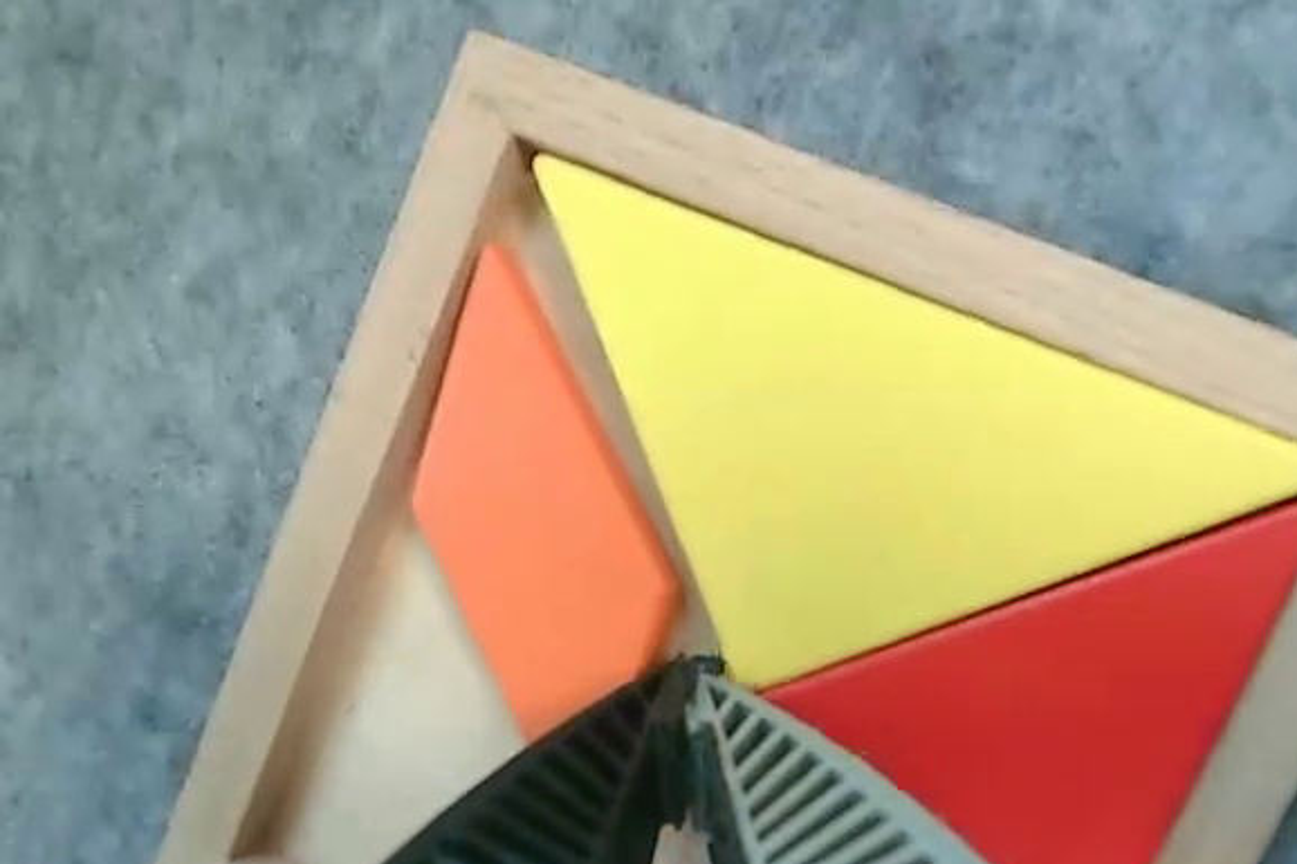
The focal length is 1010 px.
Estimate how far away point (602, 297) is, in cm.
12.3
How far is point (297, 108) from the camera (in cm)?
13.9
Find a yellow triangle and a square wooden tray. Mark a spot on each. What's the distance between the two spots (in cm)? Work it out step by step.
Yellow triangle: pixel (880, 465), depth ≈ 11.6 cm
Square wooden tray: pixel (362, 717), depth ≈ 13.9 cm
Difference in the image plane ≈ 7.5 cm
Depth difference = 13.9 - 11.6 = 2.3 cm
Total distance = √(difference in the image plane² + depth difference²) = √(7.5² + 2.3²) = 7.8 cm
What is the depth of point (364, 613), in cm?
13.7
